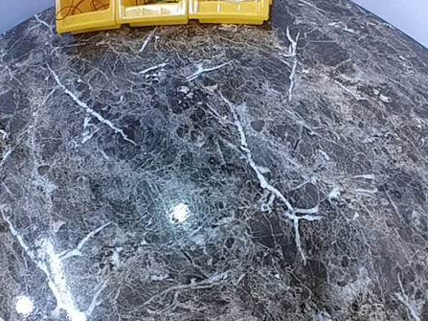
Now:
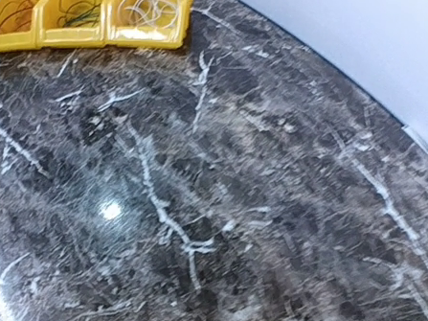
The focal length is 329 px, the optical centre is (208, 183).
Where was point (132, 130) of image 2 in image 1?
[225, 98]
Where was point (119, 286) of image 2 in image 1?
[215, 256]
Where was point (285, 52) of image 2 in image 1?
[371, 28]
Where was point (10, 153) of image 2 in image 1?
[91, 123]
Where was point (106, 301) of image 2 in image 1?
[200, 273]
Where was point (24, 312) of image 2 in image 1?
[102, 286]
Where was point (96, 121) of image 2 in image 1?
[185, 90]
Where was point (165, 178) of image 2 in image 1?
[264, 144]
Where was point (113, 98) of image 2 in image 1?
[201, 68]
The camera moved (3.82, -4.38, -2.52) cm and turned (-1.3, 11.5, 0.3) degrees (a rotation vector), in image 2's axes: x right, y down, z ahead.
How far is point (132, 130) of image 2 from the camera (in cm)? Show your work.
In image 1: (225, 98)
Lens distortion: small
Without the rotation = (225, 98) rotated by (1.3, -11.5, -0.3) degrees = (158, 89)
Parallax in y = 89 − 130 = -41 px
Pixels from centre = 89 − 183 = -94 px
Depth = (focal length × move down − pixels from centre × move ahead) / parallax = (329 × (-4.38) − (-94) × (-2.52)) / (-41) = (-1441.02 − 236.88) / (-41) = -1677.9 / (-41) = 40.9 cm
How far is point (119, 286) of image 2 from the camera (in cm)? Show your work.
In image 1: (215, 256)
Lens distortion: too large to triangulate
Estimated depth ≈ 30.8 cm
